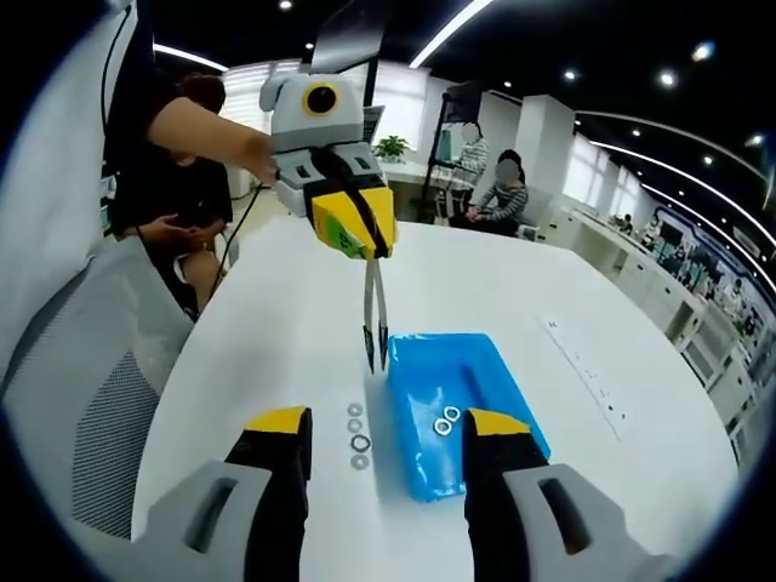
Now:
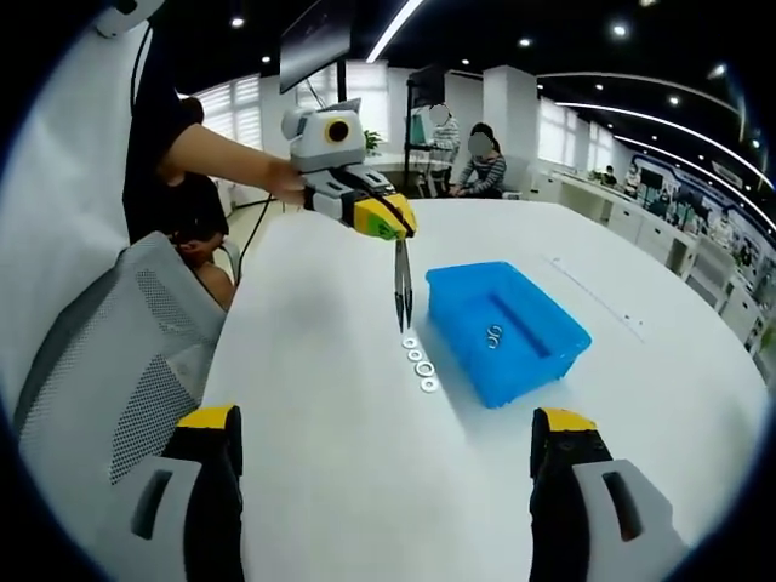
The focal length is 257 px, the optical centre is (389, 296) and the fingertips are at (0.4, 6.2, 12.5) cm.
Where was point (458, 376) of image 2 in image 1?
[394, 459]
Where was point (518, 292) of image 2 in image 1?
[490, 374]
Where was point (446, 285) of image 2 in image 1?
[410, 352]
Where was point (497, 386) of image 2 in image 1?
[431, 481]
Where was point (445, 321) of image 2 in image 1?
[399, 392]
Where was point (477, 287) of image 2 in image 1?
[446, 358]
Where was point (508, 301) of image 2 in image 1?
[479, 379]
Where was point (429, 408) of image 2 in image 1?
[353, 486]
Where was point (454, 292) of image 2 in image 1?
[417, 360]
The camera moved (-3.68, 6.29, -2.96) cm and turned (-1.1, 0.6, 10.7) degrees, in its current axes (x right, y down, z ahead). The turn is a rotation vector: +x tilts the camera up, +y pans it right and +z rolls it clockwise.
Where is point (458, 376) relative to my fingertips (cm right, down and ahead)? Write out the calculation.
In image 1: (394, 459)
Lens distortion: too large to triangulate
Depth by eye ≈ 22.9 cm
Right of the camera ≈ 6.6 cm
Down from the camera ≈ 7.6 cm
From the fingertips = (right, down, depth) − fingertips = (6.6, 7.6, 22.9) − (0.4, 6.2, 12.5) = (6.2, 1.4, 10.4) cm
Would the fingertips close on that exact spot? no
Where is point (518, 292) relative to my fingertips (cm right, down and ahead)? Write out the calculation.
In image 1: (490, 374)
Lens distortion: too large to triangulate
Depth by eye ≈ 29.2 cm
Right of the camera ≈ 16.1 cm
Down from the camera ≈ -0.4 cm
From the fingertips = (right, down, depth) − fingertips = (16.1, -0.4, 29.2) − (0.4, 6.2, 12.5) = (15.7, -6.6, 16.7) cm
Would the fingertips close on that exact spot? no
